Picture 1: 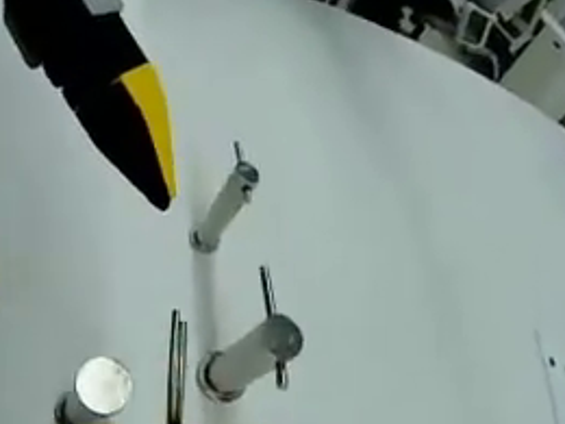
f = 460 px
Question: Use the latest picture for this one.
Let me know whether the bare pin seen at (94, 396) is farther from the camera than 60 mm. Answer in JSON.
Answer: {"estimate": true}

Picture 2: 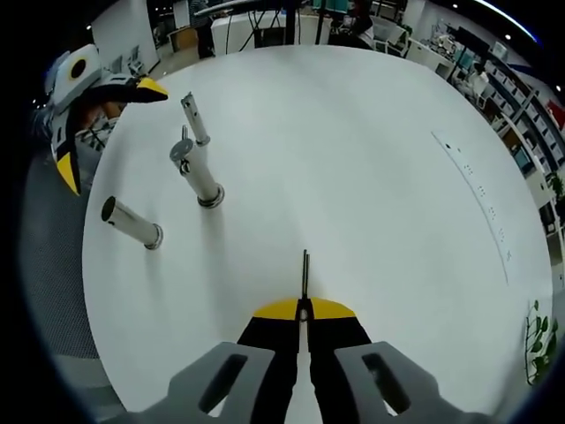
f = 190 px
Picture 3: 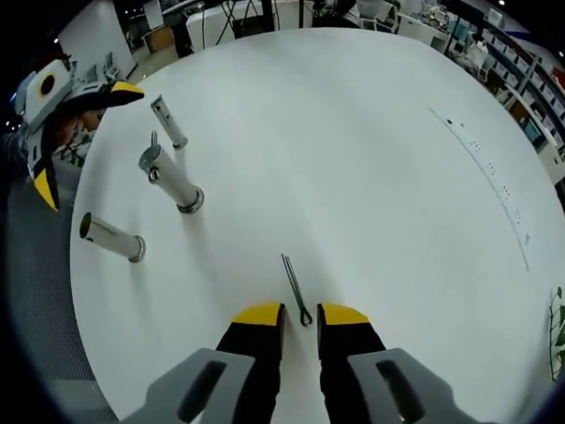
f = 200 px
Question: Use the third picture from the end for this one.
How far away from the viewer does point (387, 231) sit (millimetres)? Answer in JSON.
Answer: {"estimate_mm": 357}

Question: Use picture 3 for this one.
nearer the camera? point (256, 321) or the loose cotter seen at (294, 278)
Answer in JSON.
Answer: {"estimate": "point (256, 321)"}

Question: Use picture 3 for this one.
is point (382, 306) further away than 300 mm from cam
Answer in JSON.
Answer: {"estimate": false}

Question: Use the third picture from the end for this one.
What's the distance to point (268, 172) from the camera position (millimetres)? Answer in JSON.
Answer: {"estimate_mm": 326}

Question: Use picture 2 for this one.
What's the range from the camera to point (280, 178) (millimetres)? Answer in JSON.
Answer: {"estimate_mm": 175}

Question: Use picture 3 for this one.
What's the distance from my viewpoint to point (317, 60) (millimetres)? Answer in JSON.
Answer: {"estimate_mm": 267}

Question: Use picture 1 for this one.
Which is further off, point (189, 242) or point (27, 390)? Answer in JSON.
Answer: {"estimate": "point (189, 242)"}

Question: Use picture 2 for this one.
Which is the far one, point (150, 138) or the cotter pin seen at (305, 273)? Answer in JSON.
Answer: {"estimate": "point (150, 138)"}

